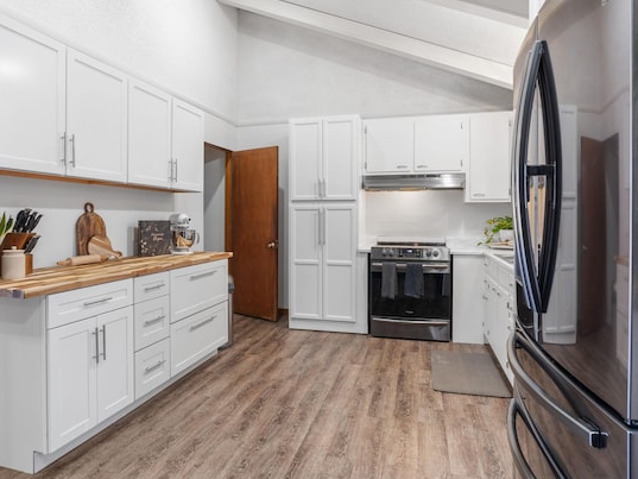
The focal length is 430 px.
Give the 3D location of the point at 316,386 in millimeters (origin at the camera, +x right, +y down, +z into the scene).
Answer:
(-22, 1095, 3200)

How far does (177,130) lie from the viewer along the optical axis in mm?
3594

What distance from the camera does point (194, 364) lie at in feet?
11.0

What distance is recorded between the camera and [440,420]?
271cm

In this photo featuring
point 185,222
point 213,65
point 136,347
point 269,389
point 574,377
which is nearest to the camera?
point 574,377

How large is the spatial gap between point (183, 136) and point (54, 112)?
1369 mm

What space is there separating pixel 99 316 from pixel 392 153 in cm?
347

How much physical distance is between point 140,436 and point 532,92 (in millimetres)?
2514

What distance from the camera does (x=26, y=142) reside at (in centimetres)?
221

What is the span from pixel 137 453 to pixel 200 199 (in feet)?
9.30

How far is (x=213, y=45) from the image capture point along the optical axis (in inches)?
195

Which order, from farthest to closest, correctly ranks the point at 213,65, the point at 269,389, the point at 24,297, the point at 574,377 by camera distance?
the point at 213,65 > the point at 269,389 > the point at 24,297 > the point at 574,377

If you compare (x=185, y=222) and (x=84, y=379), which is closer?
(x=84, y=379)

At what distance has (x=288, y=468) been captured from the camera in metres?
2.14

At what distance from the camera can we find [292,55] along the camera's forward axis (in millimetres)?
5445

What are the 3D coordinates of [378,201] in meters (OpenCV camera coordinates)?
(0.72, -0.46, 5.24)

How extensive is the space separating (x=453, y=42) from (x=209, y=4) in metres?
2.76

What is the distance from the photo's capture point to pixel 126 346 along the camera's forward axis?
8.31 feet

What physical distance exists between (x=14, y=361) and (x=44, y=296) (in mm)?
371

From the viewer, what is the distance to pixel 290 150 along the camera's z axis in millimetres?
4789

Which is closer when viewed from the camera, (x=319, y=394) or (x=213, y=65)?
(x=319, y=394)

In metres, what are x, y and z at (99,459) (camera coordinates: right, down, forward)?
(-1.13, 1.13, 2.16)

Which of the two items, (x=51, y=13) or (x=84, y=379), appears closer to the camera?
(x=84, y=379)
